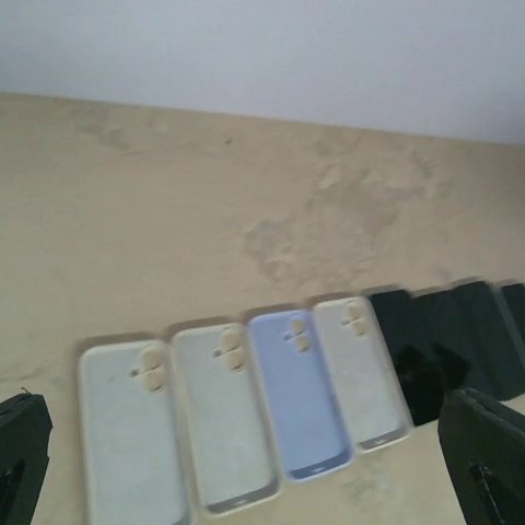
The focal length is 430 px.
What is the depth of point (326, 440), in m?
0.396
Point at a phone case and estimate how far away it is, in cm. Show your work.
Location: (128, 410)
Edge pixels: (83, 441), (176, 431)
Apparent size = sqrt((176 - 83)^2 + (441 - 431)^2) = 94 px
True size ≈ 7.2 cm
Distance from the camera = focal length * true size / apparent size = 430 * 7.2 / 94 = 32.9 cm
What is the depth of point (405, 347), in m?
0.472
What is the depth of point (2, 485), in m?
0.082
